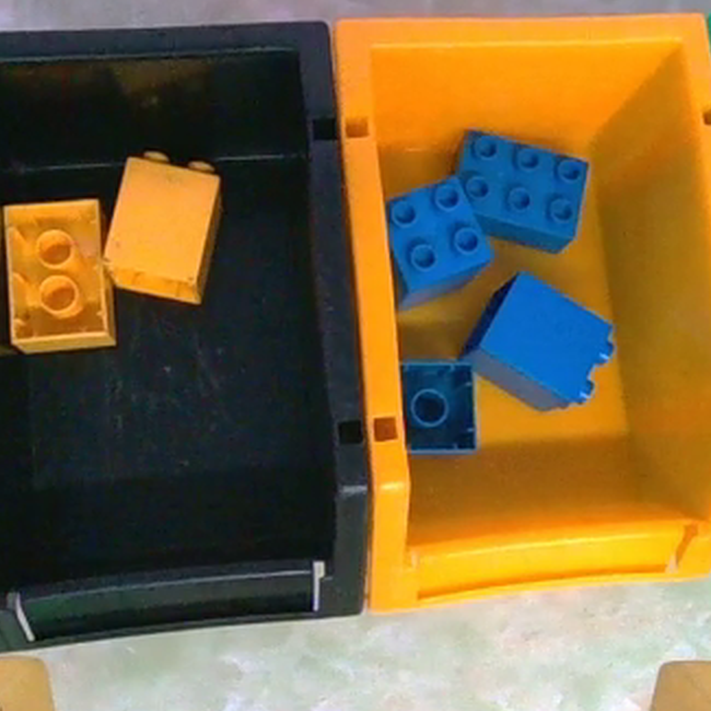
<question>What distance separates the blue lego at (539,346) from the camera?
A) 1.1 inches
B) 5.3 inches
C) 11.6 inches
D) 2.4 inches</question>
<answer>C</answer>
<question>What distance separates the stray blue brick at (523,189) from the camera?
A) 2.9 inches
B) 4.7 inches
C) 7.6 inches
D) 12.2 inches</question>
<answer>D</answer>
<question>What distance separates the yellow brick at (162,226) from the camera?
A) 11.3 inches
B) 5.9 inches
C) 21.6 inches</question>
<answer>A</answer>
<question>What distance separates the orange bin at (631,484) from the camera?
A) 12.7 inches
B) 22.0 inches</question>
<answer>A</answer>
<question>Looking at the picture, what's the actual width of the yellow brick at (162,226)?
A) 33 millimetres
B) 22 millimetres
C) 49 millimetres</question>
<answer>A</answer>
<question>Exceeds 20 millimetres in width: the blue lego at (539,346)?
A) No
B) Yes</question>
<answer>B</answer>
